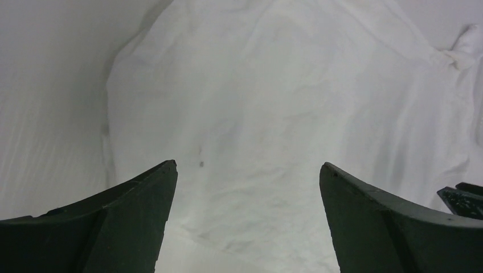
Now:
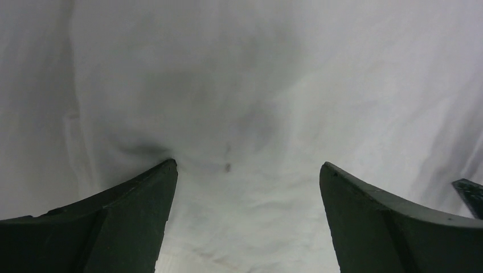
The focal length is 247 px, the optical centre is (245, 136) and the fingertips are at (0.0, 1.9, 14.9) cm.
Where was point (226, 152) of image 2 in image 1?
[199, 152]
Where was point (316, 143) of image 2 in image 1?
[263, 144]
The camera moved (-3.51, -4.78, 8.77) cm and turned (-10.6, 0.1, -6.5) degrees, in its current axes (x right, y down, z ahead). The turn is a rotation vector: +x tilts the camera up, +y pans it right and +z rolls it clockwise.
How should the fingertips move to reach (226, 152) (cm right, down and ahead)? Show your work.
Match in image 1: (199, 152)
Lens distortion: small
Without the rotation = (199, 152) rotated by (10.6, -0.1, 6.5) degrees = (199, 101)
Parallax in y = 101 - 152 = -51 px
Pixels from centre = 101 - 136 = -35 px
Depth = (focal length * move down - pixels from centre * move ahead) / parallax = (247 * (-4.78) - (-35) * 8.77) / (-51) = (-1180.66 - (-306.95)) / (-51) = -873.71 / (-51) = 17.1 cm
Right of the camera = (x - centre x) * depth / focal length = (226 - 245) * 17.1 / 247 = -1.3 cm
Down from the camera = (y - centre y) * depth / focal length = (152 - 136) * 17.1 / 247 = 1.1 cm
From the fingertips = (right, down, depth) - fingertips = (-1.3, 1.1, 17.1) - (0.0, 1.9, 14.9) = (-1.3, -0.8, 2.2) cm
Between the fingers? no
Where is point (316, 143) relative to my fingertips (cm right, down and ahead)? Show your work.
Match in image 1: (263, 144)
Lens distortion: small
Without the rotation = (263, 144) rotated by (10.6, -0.1, 6.5) degrees = (264, 100)
Parallax in x = 264 - 316 = -52 px
Pixels from centre = 264 - 245 = 19 px
Depth = (focal length * move right - pixels from centre * move ahead) / parallax = (247 * (-3.51) - 19 * 8.77) / (-52) = (-866.97 - 166.63) / (-52) = -1033.6 / (-52) = 19.9 cm
Right of the camera = (x - centre x) * depth / focal length = (316 - 245) * 19.9 / 247 = 5.7 cm
Down from the camera = (y - centre y) * depth / focal length = (143 - 136) * 19.9 / 247 = 0.6 cm
From the fingertips = (right, down, depth) - fingertips = (5.7, 0.6, 19.9) - (0.0, 1.9, 14.9) = (5.7, -1.3, 5.0) cm
Between the fingers? no
